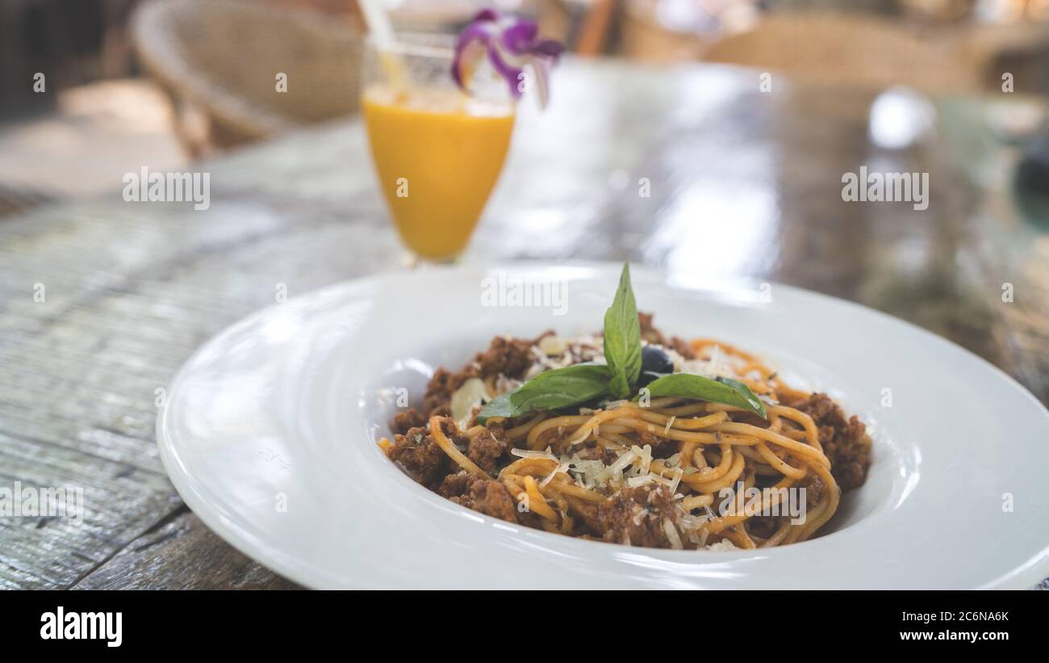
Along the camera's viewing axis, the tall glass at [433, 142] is 26.7 in out.
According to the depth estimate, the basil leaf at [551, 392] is 19.1 in from the camera.
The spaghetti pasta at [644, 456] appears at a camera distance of 18.5 in.
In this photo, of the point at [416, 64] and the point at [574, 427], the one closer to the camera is the point at [574, 427].
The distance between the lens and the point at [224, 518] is 15.9 in.
